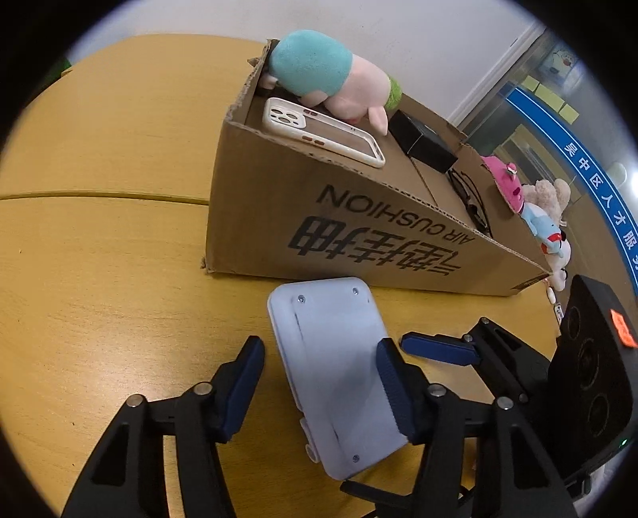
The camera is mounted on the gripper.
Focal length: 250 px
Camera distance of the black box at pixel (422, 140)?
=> 321 mm
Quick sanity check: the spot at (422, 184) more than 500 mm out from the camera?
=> no
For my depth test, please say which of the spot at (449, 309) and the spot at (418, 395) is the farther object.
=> the spot at (449, 309)
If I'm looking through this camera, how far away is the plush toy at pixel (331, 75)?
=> 226 mm
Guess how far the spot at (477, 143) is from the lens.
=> 854 mm
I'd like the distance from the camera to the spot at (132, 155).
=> 141 mm
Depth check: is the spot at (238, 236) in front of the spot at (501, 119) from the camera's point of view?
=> yes
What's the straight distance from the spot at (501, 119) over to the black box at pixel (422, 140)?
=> 891 mm
